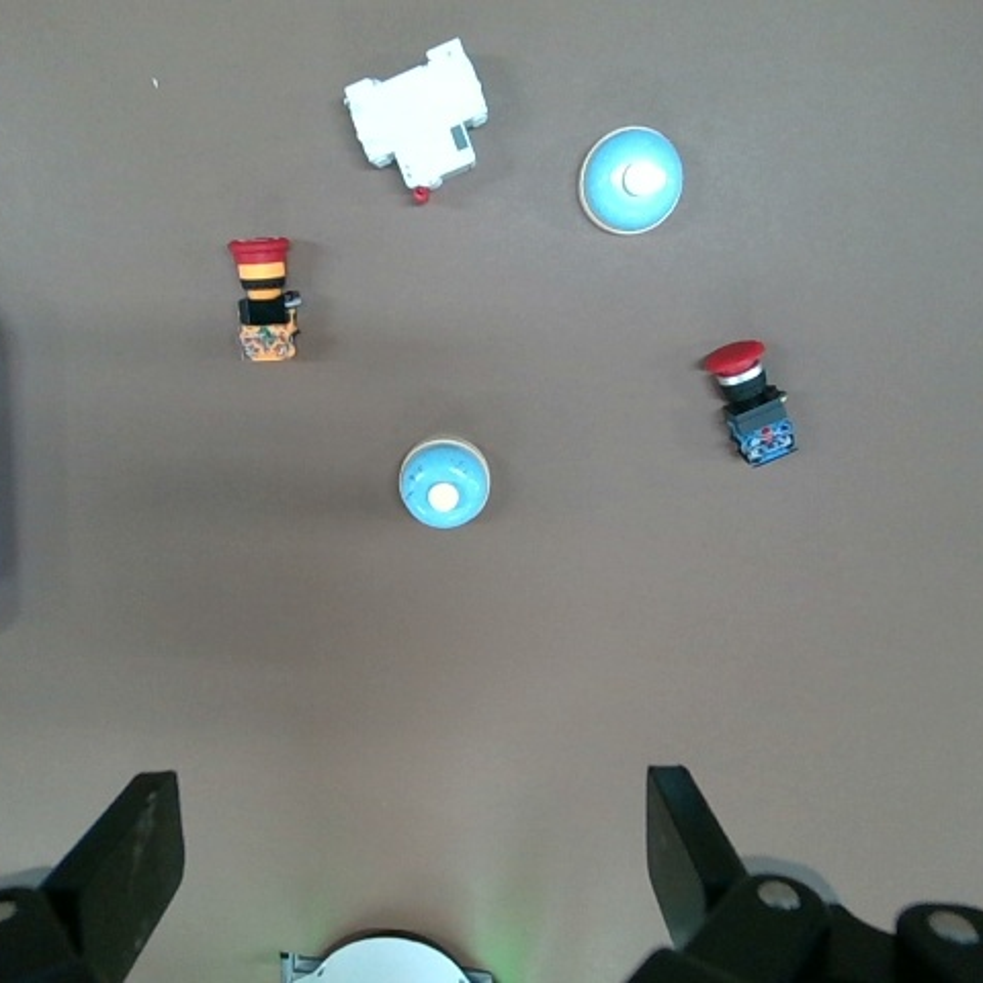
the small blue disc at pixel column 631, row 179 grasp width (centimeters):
6.1
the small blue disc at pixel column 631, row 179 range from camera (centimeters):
46.1
